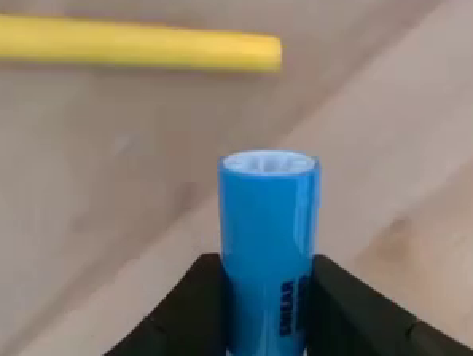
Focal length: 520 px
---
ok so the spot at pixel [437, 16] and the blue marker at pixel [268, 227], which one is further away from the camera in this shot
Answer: spot at pixel [437, 16]
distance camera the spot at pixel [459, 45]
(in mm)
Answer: 146
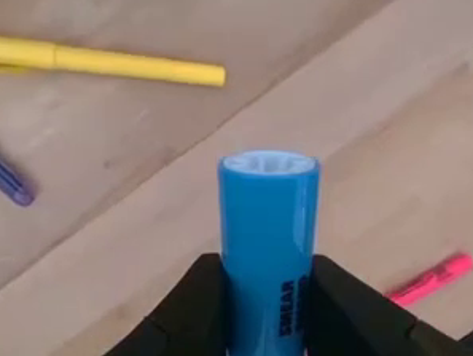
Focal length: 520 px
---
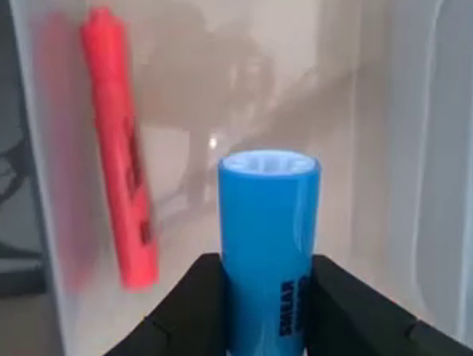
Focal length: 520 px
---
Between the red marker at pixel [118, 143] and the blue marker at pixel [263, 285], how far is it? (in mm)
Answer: 139
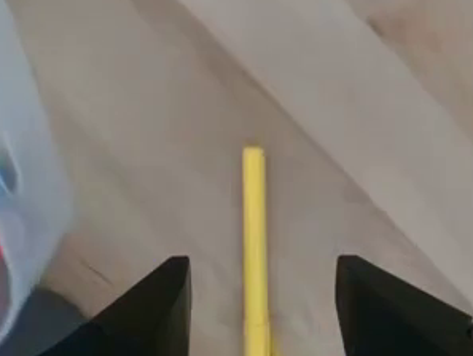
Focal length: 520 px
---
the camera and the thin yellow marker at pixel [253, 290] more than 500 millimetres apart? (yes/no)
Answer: no
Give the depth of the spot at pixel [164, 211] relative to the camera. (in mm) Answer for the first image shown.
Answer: 144
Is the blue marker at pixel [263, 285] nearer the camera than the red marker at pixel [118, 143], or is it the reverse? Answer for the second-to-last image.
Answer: blue marker
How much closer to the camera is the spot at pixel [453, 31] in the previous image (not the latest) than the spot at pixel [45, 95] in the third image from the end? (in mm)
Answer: 51
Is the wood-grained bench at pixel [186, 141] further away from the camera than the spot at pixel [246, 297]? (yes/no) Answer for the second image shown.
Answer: yes
